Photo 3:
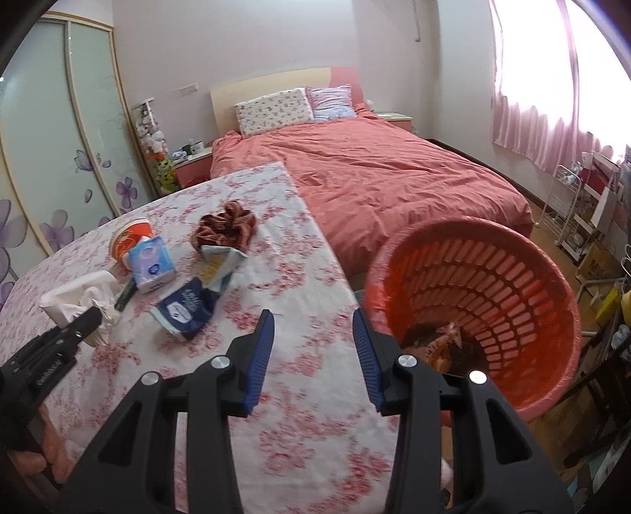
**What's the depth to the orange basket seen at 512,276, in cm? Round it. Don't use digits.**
twenty-eight centimetres

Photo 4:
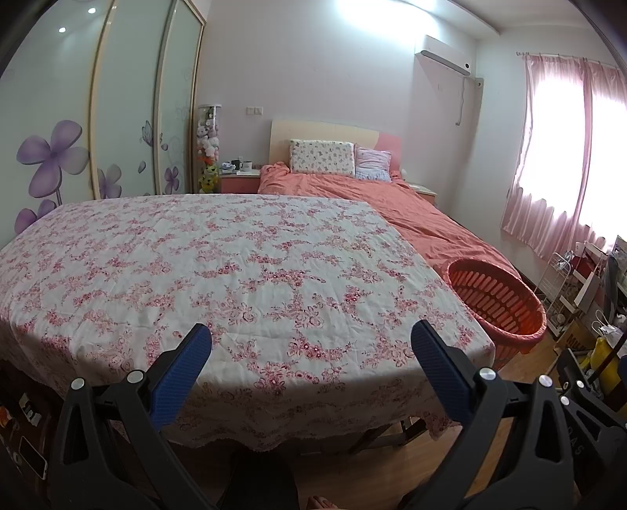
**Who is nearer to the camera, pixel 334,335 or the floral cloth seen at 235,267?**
pixel 334,335

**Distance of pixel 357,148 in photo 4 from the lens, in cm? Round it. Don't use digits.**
two hundred forty-six centimetres

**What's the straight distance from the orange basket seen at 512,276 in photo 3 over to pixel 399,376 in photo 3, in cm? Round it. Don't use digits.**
thirty-five centimetres

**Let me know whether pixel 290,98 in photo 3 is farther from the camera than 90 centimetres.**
yes

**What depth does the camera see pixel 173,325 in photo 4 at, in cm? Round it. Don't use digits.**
twenty-four centimetres

